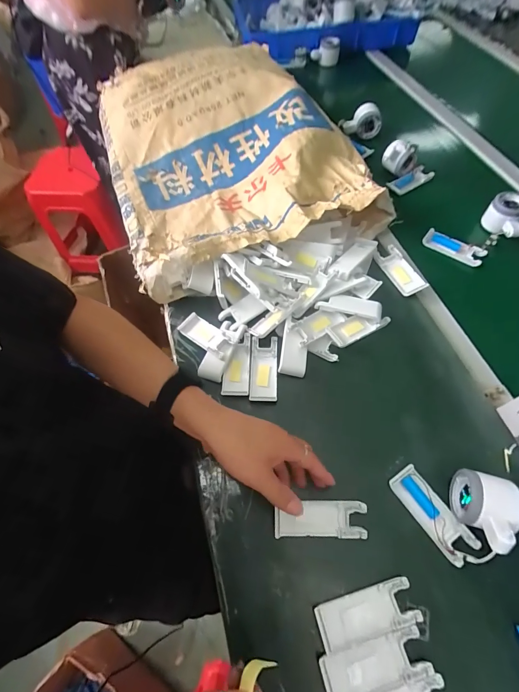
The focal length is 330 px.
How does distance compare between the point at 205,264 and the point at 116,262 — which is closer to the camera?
the point at 205,264

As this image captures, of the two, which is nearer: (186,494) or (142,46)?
(186,494)

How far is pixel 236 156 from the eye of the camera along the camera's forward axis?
72.1 cm

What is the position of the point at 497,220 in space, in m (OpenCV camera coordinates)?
(0.455, -0.241, 0.627)

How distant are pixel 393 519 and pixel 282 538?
0.133 metres

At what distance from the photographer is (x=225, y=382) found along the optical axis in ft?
1.584

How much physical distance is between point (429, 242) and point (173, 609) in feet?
2.532

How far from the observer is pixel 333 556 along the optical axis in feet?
1.217

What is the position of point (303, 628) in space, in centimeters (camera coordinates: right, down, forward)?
(4.6, 29.6, 34.2)

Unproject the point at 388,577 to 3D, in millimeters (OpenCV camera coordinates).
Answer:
(141, 253, 358)

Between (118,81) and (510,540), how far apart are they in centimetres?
122.6

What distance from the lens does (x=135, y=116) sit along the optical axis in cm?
79.5

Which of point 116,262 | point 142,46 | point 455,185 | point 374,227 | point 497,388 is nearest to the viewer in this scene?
point 497,388

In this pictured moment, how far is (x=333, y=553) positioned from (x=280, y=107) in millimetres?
825

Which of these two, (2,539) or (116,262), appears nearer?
(2,539)

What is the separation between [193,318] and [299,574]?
38.0cm

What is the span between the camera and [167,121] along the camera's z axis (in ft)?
2.546

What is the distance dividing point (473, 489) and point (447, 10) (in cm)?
184.2

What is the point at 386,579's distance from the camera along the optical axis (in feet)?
1.174

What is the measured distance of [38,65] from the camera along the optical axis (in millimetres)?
1100

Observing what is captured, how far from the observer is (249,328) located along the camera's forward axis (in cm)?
52.6

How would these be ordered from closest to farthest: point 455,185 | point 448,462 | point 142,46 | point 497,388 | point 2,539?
1. point 2,539
2. point 448,462
3. point 497,388
4. point 455,185
5. point 142,46

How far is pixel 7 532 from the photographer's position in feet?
0.812
